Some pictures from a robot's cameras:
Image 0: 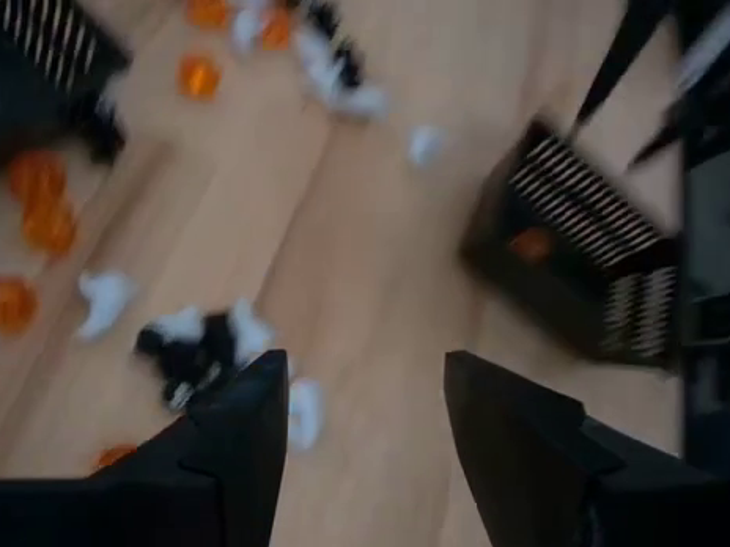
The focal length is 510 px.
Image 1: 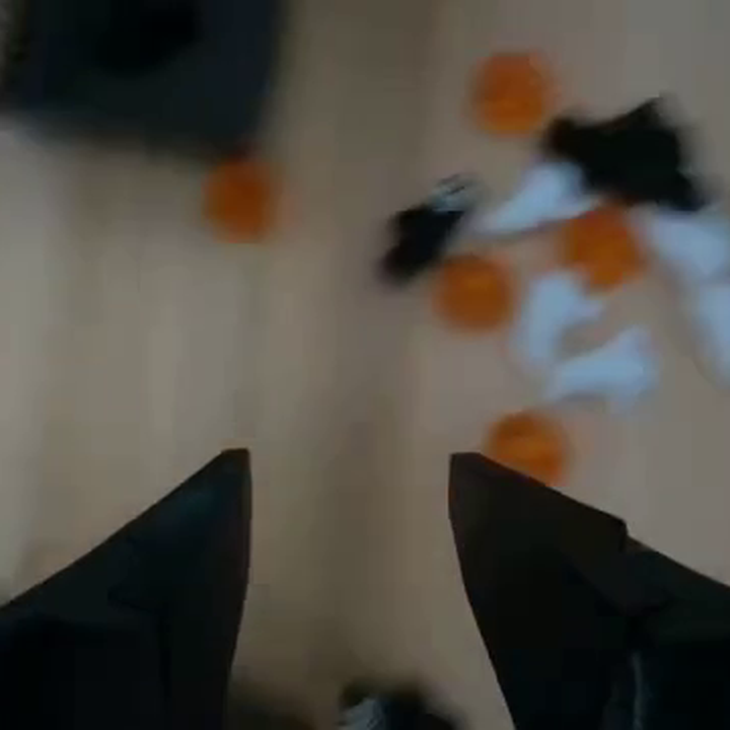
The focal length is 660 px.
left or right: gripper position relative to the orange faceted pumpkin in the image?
left
